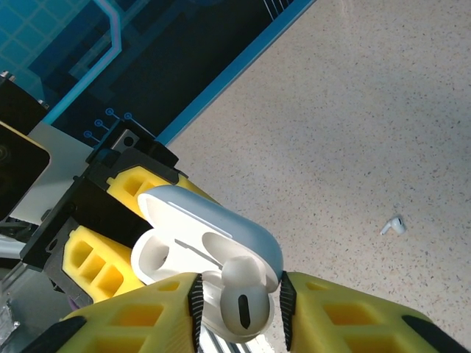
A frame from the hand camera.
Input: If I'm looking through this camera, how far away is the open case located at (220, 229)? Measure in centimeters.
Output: 9.0
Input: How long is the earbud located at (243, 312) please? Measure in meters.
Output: 0.023
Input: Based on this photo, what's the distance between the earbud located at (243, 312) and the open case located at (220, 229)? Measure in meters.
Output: 0.026
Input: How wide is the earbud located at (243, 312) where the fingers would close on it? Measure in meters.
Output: 0.015
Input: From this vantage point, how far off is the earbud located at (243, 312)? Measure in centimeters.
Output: 8.5
